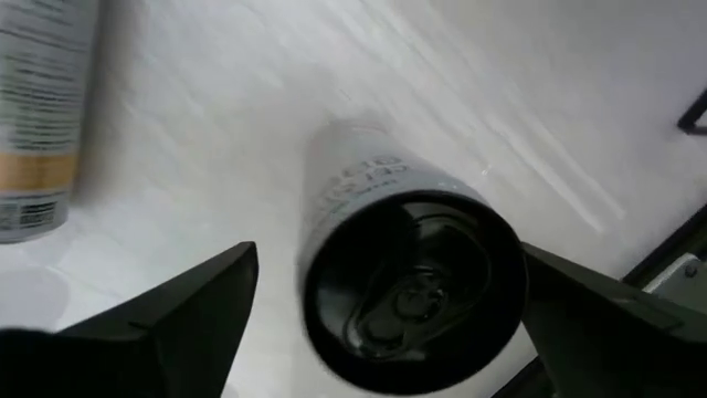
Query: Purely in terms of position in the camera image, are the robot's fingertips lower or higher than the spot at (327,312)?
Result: The robot's fingertips are higher in the camera image.
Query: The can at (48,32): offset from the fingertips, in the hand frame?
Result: In the end effector's own frame, reaching the can at (48,32) takes a move of 13.7 cm to the left, 6.9 cm up and 6.7 cm forward.
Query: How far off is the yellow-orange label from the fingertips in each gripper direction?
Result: The gripper-frame move from the fingertips to the yellow-orange label is 15.7 cm to the left, 1.0 cm up and 5.9 cm forward.
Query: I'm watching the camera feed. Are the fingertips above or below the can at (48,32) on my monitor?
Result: In the 2D image, the fingertips are below the can at (48,32).
